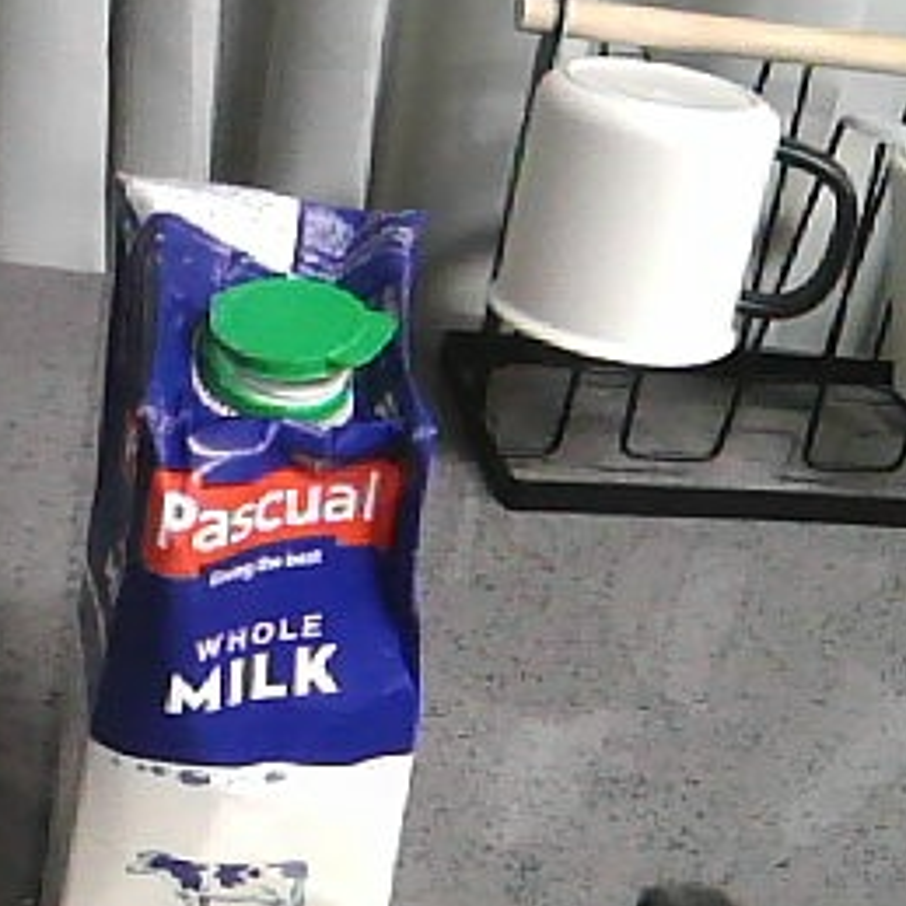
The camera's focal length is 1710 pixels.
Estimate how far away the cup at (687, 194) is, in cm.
61.1
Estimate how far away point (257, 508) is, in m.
0.32
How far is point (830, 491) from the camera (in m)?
0.72
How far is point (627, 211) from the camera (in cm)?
58.9
